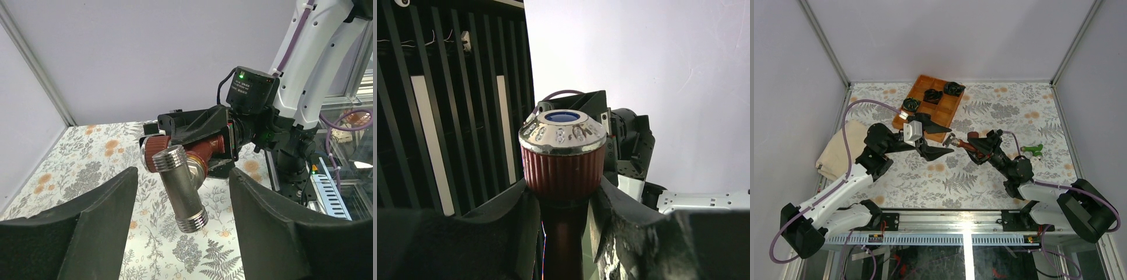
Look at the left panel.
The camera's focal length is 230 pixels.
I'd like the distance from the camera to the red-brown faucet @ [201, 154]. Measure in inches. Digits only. 8.1
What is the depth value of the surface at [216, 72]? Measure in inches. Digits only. 29.0
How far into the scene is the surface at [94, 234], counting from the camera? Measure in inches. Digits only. 3.2
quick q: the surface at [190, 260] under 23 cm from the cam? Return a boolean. false
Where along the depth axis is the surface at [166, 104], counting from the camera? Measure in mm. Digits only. 829
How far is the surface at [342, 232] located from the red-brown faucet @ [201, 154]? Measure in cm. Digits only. 16.2
